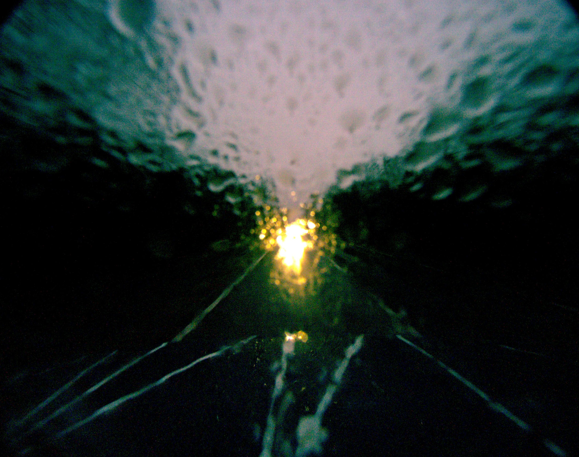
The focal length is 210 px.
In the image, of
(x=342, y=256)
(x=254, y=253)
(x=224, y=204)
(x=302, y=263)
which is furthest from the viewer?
(x=224, y=204)

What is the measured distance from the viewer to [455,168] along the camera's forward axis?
16230 mm

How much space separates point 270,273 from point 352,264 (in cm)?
385

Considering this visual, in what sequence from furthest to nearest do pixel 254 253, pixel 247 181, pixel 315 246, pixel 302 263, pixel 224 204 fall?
pixel 247 181 → pixel 224 204 → pixel 315 246 → pixel 254 253 → pixel 302 263

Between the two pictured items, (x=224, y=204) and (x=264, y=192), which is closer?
(x=224, y=204)

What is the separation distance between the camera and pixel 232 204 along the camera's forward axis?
3282 cm

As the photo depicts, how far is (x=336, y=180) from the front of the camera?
62.2 meters

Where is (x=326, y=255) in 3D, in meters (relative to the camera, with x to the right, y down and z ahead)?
(2.11, 1.53, 11.89)

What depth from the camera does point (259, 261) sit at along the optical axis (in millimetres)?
10303

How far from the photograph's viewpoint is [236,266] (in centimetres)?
1009

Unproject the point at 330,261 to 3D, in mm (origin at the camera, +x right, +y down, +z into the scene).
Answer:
(1937, 1533, 9894)

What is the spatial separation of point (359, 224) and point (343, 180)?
33341 millimetres

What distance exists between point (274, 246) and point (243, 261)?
22.4 feet

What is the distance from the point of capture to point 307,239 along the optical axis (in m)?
26.6

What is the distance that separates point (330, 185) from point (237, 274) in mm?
58886

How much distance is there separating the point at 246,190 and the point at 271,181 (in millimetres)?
13515

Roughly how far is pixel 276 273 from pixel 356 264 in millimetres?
3683

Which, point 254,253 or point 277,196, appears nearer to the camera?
point 254,253

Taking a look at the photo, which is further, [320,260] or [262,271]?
[320,260]

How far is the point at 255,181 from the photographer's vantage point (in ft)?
178

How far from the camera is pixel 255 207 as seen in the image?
4954 cm

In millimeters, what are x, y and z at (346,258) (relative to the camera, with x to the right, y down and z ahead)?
(2929, 1524, 10834)

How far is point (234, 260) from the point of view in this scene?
1195 centimetres
